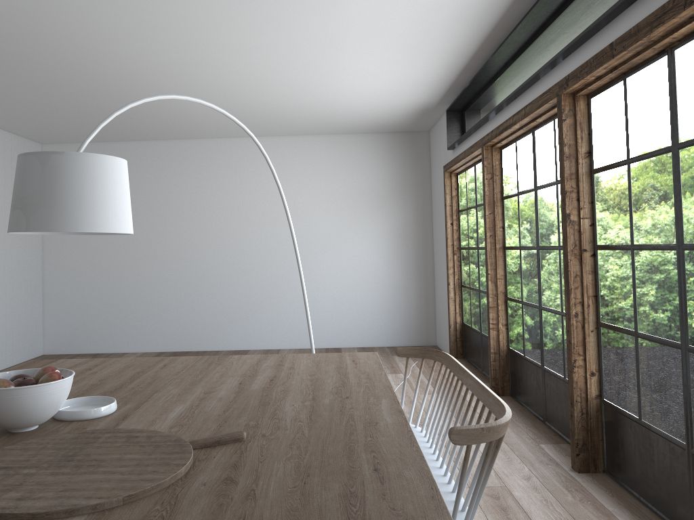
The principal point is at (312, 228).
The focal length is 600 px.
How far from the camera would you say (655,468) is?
2.83 metres

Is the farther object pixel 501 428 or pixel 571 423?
pixel 571 423

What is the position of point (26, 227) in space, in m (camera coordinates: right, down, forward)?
(-1.00, 0.00, 2.10)

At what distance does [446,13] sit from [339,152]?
4.10m

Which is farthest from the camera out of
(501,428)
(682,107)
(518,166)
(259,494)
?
(518,166)

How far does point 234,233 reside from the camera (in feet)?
26.3

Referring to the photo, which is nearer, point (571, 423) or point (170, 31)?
point (571, 423)

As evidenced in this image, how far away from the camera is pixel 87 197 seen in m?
2.14

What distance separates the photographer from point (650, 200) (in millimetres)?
2820

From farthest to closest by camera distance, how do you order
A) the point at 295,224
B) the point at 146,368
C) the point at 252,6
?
1. the point at 295,224
2. the point at 252,6
3. the point at 146,368

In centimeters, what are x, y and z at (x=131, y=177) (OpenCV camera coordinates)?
(-245, -68, 808)

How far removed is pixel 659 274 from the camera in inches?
108

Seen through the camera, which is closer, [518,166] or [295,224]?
[518,166]

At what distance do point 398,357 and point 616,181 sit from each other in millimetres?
4352

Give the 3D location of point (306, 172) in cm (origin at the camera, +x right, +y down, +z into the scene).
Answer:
(-8, -74, 801)

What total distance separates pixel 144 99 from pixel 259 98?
3569 mm

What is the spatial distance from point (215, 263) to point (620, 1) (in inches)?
243

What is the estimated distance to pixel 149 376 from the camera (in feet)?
8.89

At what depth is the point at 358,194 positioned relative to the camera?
26.2 ft

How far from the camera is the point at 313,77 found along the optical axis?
5.36m

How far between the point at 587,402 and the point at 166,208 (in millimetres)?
5972

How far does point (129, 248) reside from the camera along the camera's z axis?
26.4 ft

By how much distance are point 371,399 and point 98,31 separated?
3.24m
